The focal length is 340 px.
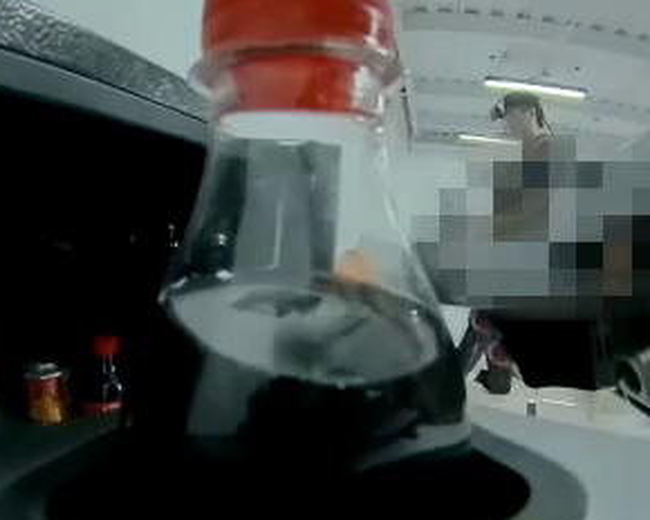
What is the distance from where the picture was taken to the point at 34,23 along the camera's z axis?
79 millimetres

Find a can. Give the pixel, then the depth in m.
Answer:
(41, 391), 0.297 m

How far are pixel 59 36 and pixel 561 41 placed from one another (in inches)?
148.58

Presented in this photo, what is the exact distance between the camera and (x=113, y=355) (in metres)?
0.315

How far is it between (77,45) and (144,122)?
1.83 inches

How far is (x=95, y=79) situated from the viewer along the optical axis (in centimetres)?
10.7

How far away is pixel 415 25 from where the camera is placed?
276.7 cm

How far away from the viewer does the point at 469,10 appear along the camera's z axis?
8.391 ft

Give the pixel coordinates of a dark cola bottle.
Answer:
(296, 301)

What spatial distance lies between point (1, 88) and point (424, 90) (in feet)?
16.975

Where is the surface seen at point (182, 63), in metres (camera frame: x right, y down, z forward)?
(-0.343, -0.483, 0.709)

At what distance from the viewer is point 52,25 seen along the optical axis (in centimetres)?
8.5

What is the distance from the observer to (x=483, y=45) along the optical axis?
3.098 meters

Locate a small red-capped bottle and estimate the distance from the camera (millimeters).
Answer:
(101,373), 310 millimeters

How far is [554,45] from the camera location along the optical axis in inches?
100.25

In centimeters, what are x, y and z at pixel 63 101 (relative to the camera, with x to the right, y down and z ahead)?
(-9.7, -5.9, 9.7)
